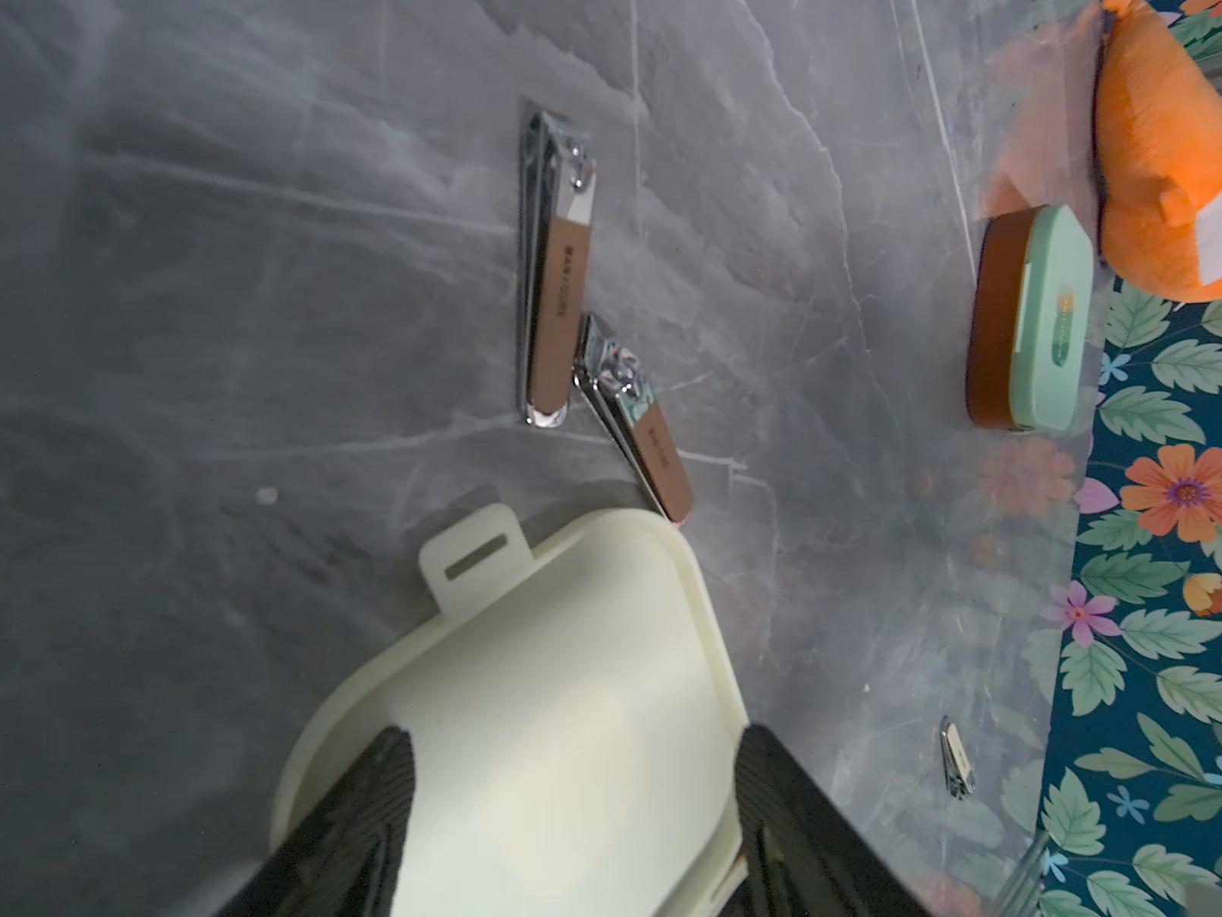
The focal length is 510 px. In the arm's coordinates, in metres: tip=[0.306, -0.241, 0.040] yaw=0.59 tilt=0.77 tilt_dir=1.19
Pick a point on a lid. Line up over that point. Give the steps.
Lid: pixel (549, 674)
Spot straight below the gripper: (513, 695)
Gap right in the picture ≈ 0.010 m
Gap up in the picture ≈ 0.002 m
Picture right, in the arm's axes = (cos(yaw), sin(yaw)) = (cos(0.59), sin(0.59)) = (0.831, 0.556)
Picture up, in the arm's axes = (-sin(yaw), cos(yaw)) = (-0.556, 0.831)
Move = gap right * picture right + gap up * picture up = 0.010 * (0.831, 0.556) + 0.002 * (-0.556, 0.831) = (0.007, 0.007) m
Goal = tip + move = (0.306, -0.241) + (0.007, 0.007) = (0.313, -0.234) m
Distance to move = sqrt(0.007^2 + 0.007^2) = 0.010 m
Lined up already (within 0.02 m)? 0.010 < 0.02, so yes
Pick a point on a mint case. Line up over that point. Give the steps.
Mint case: pixel (1042, 319)
Spot straight below the gripper: (513, 695)
Gap right in the picture ≈ 0.293 m
Gap up in the picture ≈ 0.108 m
Picture right, in the arm's axes = (cos(yaw), sin(yaw)) = (cos(0.59), sin(0.59)) = (0.831, 0.556)
Picture up, in the arm's axes = (-sin(yaw), cos(yaw)) = (-0.556, 0.831)
Move = gap right * picture right + gap up * picture up = 0.293 * (0.831, 0.556) + 0.108 * (-0.556, 0.831) = (0.183, 0.253) m
Goal = tip + move = (0.306, -0.241) + (0.183, 0.253) = (0.489, 0.012) m
Distance to move = sqrt(0.183^2 + 0.253^2) = 0.312 m
Lined up already (within 0.02 m)? 0.312 >= 0.02, so no
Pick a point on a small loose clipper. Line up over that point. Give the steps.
Small loose clipper: pixel (958, 758)
Spot straight below the gripper: (513, 695)
Gap right in the picture ≈ 0.316 m
Gap up in the picture ≈ -0.137 m
Picture right, in the arm's axes = (cos(yaw), sin(yaw)) = (cos(0.59), sin(0.59)) = (0.831, 0.556)
Picture up, in the arm's axes = (-sin(yaw), cos(yaw)) = (-0.556, 0.831)
Move = gap right * picture right + gap up * picture up = 0.316 * (0.831, 0.556) + (-0.137) * (-0.556, 0.831) = (0.339, 0.062) m
Goal = tip + move = (0.306, -0.241) + (0.339, 0.062) = (0.645, -0.179) m
Distance to move = sqrt(0.339^2 + 0.062^2) = 0.345 m
Lined up already (within 0.02 m)? 0.345 >= 0.02, so no
